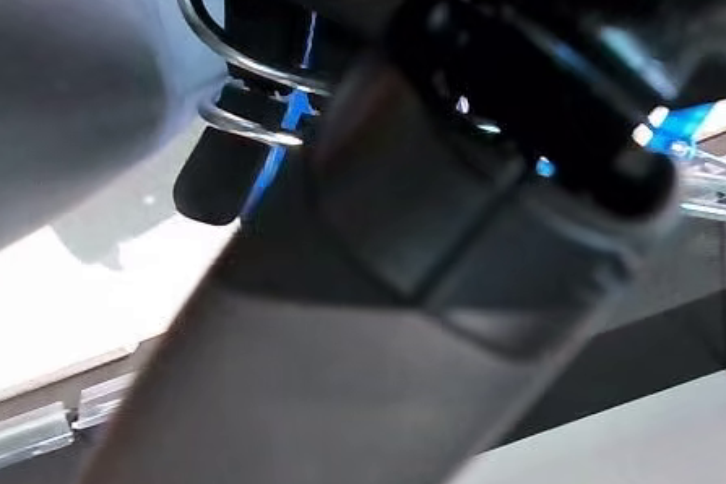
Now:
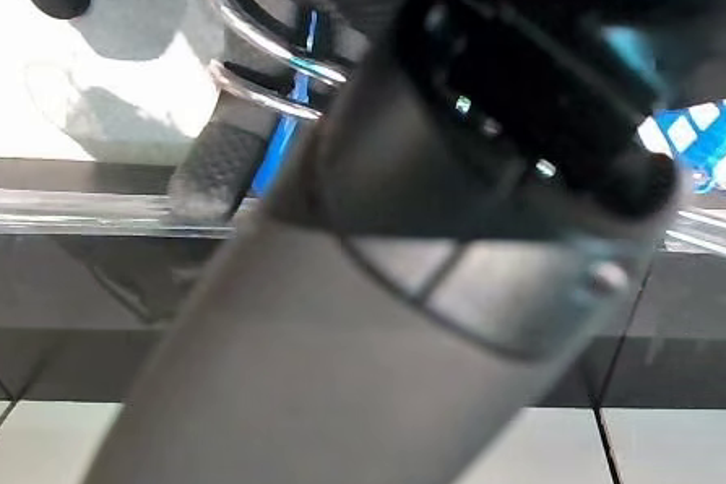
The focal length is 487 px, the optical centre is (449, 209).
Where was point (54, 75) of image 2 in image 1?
[166, 256]
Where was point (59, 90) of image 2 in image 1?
[173, 266]
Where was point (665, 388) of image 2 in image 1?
out of view
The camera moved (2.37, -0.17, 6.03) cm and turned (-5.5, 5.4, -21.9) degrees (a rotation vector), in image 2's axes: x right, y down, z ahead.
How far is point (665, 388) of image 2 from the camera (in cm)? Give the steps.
In image 1: out of view, so can't triangulate
Depth by eye ≈ 62.1 cm
